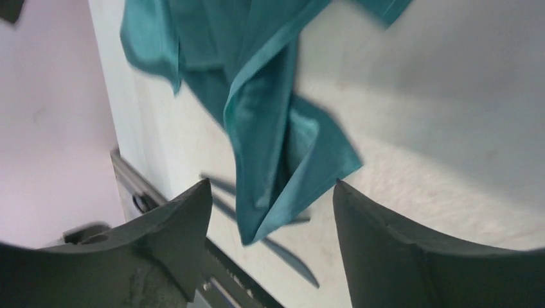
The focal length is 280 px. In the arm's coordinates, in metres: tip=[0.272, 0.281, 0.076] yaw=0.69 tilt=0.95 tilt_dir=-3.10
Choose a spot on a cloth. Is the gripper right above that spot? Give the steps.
Cloth: at (218, 44)
Where the gripper would land: (335, 158)
Gap right in the image ~ -0.105 m
Gap up in the image ~ 0.071 m
Image right, in the arm's axes = (cos(yaw), sin(yaw)) = (cos(0.69), sin(0.69)) = (0.771, 0.637)
Image up, in the arm's axes = (-sin(yaw), cos(yaw)) = (-0.637, 0.771)
Move = gap right * image right + gap up * image up = -0.105 * (0.771, 0.637) + 0.071 * (-0.637, 0.771) = (-0.126, -0.012) m
Target = tip + move = (0.272, 0.281) + (-0.126, -0.012) = (0.146, 0.269) m
Length of the move = sqrt((-0.126)**2 + (-0.012)**2) = 0.127 m
Lined up (within 0.02 m)? 0.127 >= 0.02, so no
